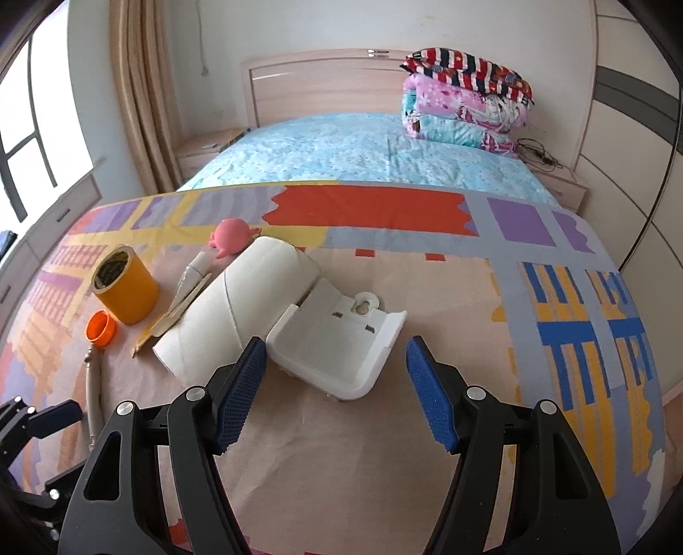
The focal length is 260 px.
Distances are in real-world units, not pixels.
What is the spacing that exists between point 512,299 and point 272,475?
178 mm

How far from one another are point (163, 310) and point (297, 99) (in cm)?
172.6

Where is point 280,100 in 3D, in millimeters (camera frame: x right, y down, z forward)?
(-398, -1176, 1413)

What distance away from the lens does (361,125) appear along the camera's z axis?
1256 millimetres

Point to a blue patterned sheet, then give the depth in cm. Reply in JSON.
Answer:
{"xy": [342, 150], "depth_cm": 97.9}

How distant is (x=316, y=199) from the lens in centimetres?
23.2

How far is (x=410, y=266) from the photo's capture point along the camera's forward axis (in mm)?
175

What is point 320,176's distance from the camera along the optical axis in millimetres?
817

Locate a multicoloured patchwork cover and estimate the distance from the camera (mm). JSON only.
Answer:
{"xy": [384, 448], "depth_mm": 103}

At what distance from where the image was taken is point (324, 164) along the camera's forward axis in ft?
2.896

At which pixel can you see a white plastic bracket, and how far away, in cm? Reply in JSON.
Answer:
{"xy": [337, 346], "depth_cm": 13.2}

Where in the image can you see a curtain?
[141, 98]

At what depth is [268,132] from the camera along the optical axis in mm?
1319

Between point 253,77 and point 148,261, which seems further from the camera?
point 253,77

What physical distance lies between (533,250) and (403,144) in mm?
1039

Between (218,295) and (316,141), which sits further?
(316,141)

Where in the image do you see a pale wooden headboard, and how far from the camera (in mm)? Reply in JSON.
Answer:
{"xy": [316, 81], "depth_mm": 1298}

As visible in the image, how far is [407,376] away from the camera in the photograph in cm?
12.7

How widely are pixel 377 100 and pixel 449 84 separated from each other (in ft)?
1.949

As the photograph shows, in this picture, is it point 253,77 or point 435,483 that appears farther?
point 253,77

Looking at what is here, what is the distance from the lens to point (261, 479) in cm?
9.4

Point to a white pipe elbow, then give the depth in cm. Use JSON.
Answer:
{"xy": [239, 308], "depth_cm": 12.5}

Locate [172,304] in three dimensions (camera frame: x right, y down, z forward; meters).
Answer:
(-0.115, 0.017, 0.151)
